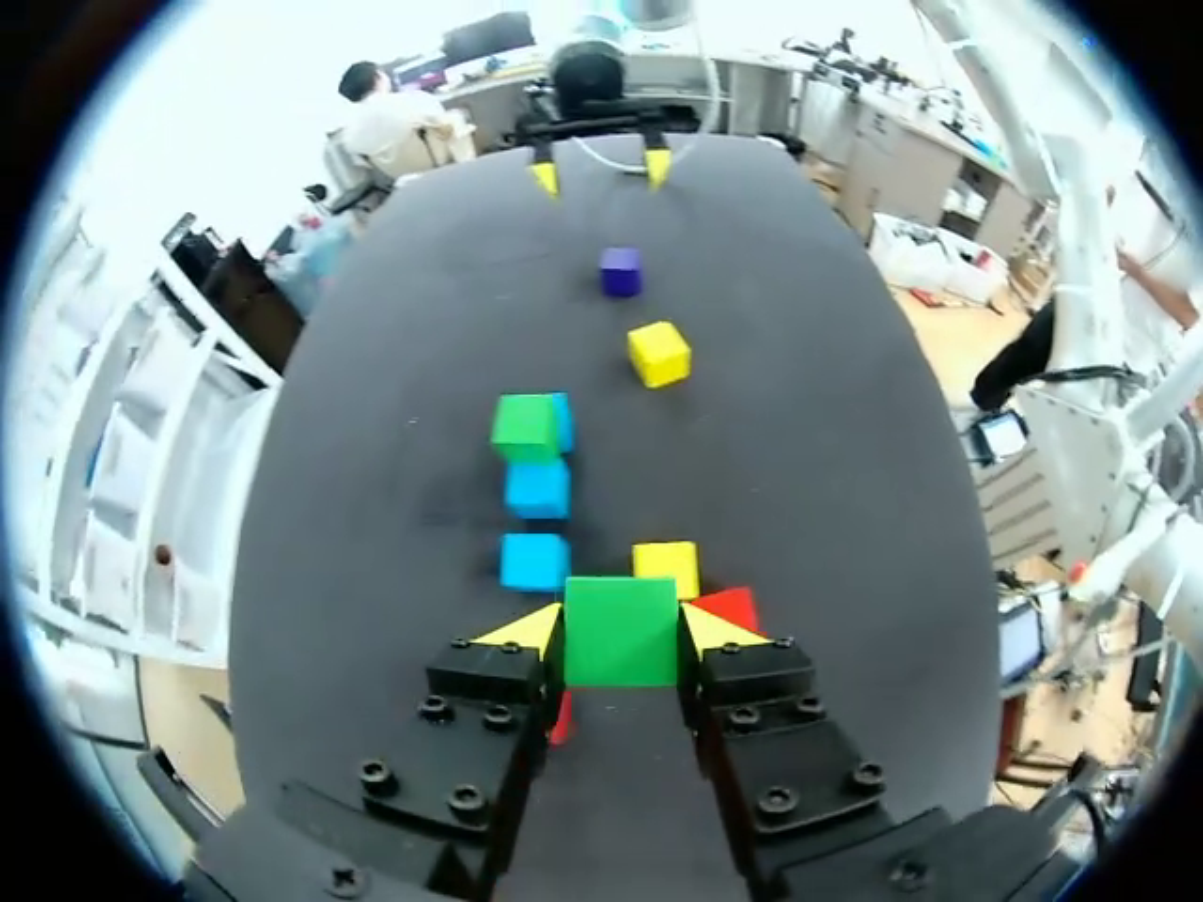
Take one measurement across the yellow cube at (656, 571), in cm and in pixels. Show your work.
Physical size ≈ 3.4 cm
Edges: (634, 571), (698, 571)
Size in the image = 698 - 634 = 64 px
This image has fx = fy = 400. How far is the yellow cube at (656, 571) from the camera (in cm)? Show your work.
Distance = focal length × physical size / size in the image = 400 × 3.4 / 64 = 21.2 cm
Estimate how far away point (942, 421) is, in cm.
25.7
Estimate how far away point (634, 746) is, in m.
0.185
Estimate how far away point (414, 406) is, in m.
0.293
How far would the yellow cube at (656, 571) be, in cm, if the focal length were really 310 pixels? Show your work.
Distance = focal length × physical size / size in the image = 310 × 3.4 / 64 = 16.5 cm
